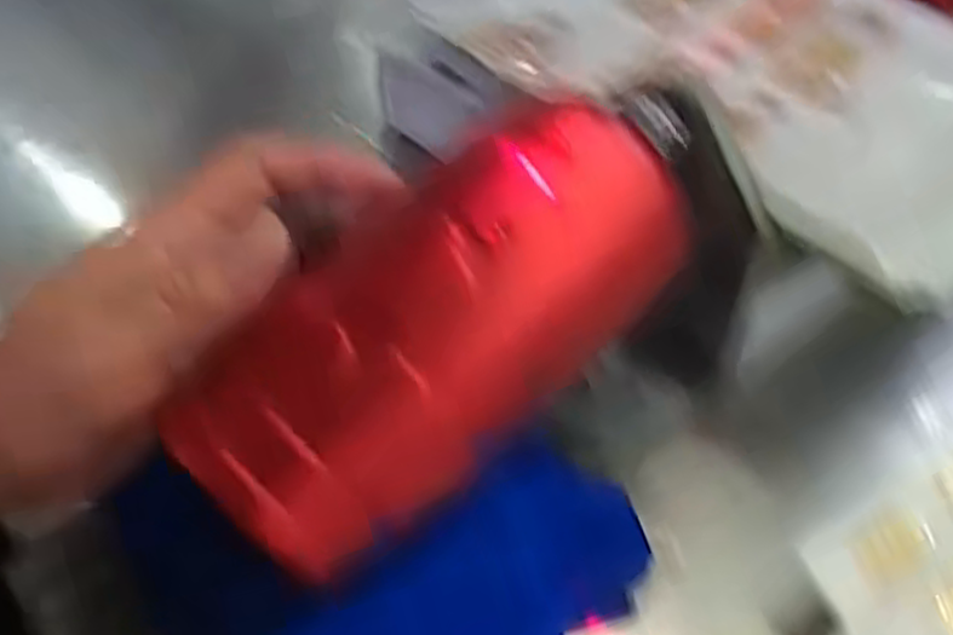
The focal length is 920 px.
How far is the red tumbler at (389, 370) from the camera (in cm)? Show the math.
Edges: (227, 518), (638, 131)
Physical span: about 17.3 cm
Apparent span = sqrt((638 - 227)^2 + (518 - 131)^2) = 565 px
Depth = focal length * physical span / apparent span = 920 * 17.3 / 565 = 28.2 cm
